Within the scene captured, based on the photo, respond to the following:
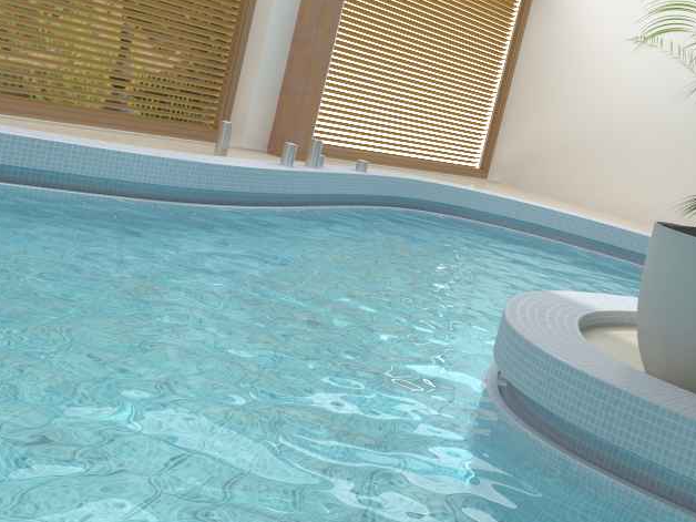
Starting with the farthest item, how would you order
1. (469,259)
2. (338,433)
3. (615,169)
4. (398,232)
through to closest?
(615,169) → (398,232) → (469,259) → (338,433)

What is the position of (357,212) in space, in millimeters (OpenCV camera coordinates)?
(91, -458, 9215)

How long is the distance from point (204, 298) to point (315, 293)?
2.74ft

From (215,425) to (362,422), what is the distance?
0.59 meters

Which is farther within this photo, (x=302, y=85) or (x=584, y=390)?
(x=302, y=85)

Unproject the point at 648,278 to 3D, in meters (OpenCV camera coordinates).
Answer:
(1.26, 0.08, 4.04)

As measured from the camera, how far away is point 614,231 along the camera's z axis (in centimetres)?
1045

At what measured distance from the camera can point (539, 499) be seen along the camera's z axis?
3.22 metres

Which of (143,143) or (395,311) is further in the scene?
(143,143)

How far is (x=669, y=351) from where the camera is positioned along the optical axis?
394 centimetres

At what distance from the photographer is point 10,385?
319 centimetres

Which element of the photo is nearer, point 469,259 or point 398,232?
point 469,259

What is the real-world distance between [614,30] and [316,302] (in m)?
9.19

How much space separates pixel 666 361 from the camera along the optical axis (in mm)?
3965

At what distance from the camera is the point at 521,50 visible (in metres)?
13.8

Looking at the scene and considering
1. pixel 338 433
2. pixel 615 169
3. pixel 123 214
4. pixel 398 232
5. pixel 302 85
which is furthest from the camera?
pixel 615 169

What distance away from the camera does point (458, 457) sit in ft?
11.3

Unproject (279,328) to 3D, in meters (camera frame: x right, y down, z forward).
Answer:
(-0.31, 0.31, 4.57)

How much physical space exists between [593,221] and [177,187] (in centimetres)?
505

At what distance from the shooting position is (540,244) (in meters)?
10.1

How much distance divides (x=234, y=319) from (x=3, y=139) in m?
2.69

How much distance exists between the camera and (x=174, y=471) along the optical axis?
2.83m

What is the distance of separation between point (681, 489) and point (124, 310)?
236 centimetres
